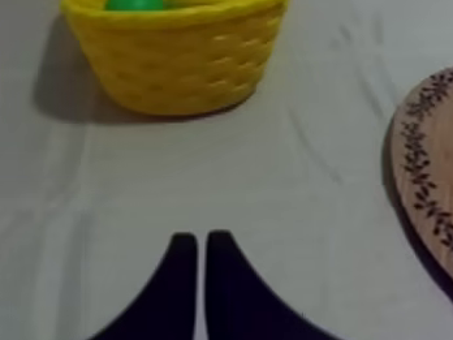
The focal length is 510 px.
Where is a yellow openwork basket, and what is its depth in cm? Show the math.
Pixel: (177, 59)
Endpoints: (67, 14), (283, 14)
Size in pixels = 283 − 67 = 216 px
Actual size ≈ 16.9 cm
Depth = focal length × actual size ÷ size in pixels = 510 × 16.9 ÷ 216 = 39.9 cm
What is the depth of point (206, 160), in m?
0.396
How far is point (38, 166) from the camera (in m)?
0.407
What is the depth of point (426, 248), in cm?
30.6
